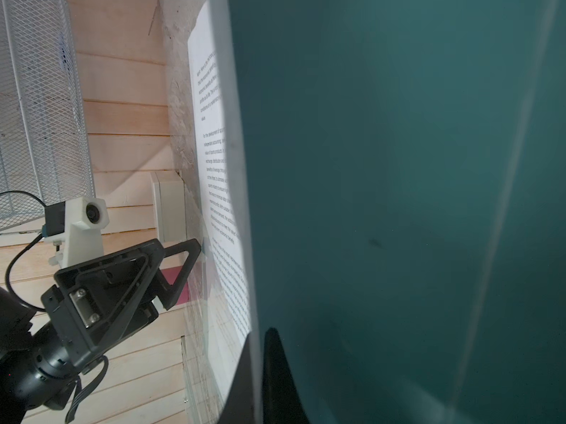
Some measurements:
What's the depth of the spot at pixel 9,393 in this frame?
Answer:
Somewhere near 193 millimeters.
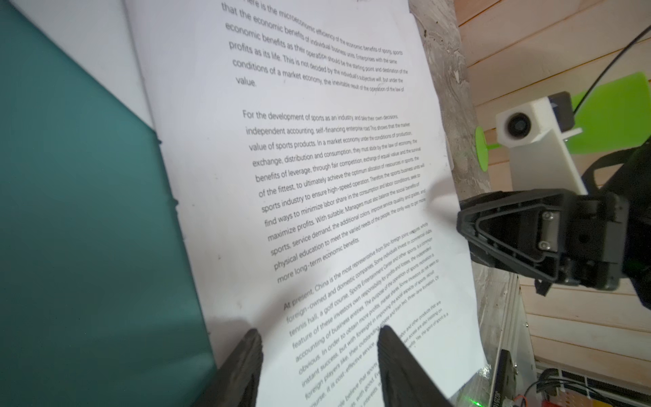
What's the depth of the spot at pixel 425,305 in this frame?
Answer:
Somewhere near 190 millimeters.
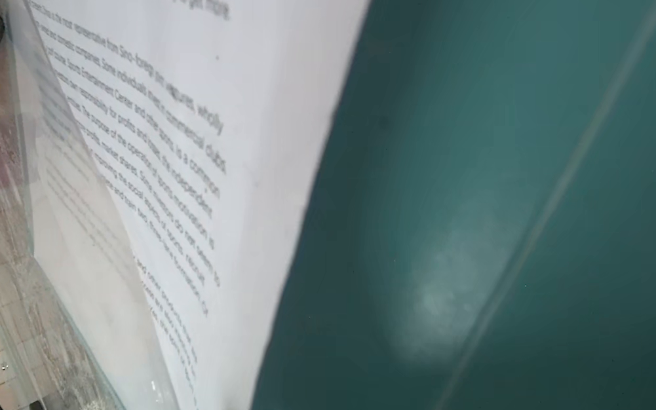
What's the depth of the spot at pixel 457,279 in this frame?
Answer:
Somewhere near 67 millimeters.
